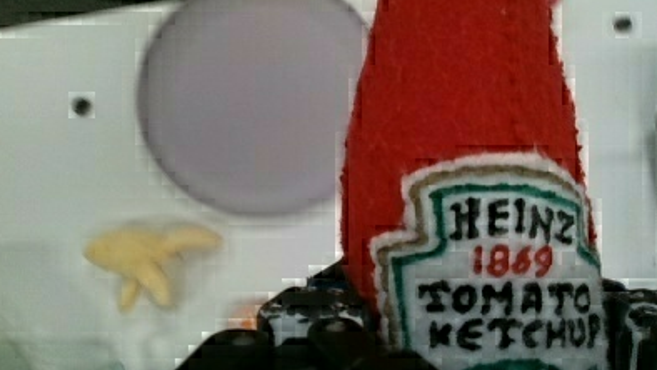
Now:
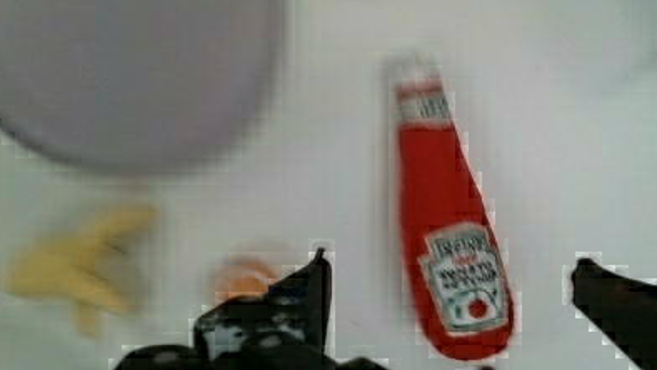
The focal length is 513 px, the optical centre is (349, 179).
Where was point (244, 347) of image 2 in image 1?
on the gripper
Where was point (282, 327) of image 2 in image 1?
on the gripper
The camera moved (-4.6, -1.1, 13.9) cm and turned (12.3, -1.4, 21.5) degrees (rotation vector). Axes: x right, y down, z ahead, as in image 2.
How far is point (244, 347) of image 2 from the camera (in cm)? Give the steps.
Match in image 1: it moves with the camera, so can't triangulate
Depth ≈ 10.3 cm
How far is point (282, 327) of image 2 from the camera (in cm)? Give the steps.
Match in image 1: it moves with the camera, so can't triangulate
Depth ≈ 11.0 cm
